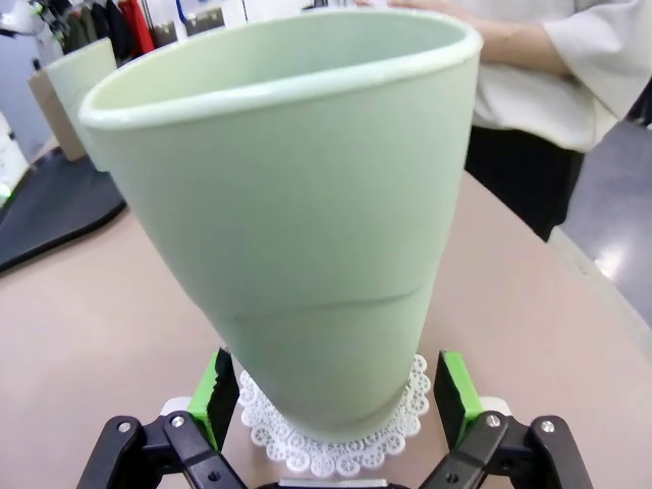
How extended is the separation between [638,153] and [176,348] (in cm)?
298.1

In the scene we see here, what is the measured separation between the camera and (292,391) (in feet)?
0.36

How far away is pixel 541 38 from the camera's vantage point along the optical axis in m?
0.32

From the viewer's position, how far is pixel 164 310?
0.23 meters

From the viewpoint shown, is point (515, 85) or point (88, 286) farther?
point (515, 85)

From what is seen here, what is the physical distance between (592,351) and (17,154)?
107.7 centimetres

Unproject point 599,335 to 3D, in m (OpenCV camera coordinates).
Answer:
(0.158, 0.046, 0.171)

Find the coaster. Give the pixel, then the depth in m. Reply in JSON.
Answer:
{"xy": [326, 457], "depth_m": 0.150}

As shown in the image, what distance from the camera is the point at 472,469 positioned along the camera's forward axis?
0.232 ft

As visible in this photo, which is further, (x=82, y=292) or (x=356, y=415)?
(x=82, y=292)

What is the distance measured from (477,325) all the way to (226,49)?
0.587 ft

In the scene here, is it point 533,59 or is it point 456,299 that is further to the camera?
point 533,59

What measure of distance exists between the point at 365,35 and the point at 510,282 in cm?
17.6

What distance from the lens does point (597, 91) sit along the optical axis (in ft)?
1.06

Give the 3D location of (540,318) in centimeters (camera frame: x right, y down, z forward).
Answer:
(12.3, 3.5, 18.7)

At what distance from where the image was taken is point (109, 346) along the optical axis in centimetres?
20.8

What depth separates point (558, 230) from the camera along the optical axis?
4.758ft

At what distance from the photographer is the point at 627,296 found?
3.715 feet
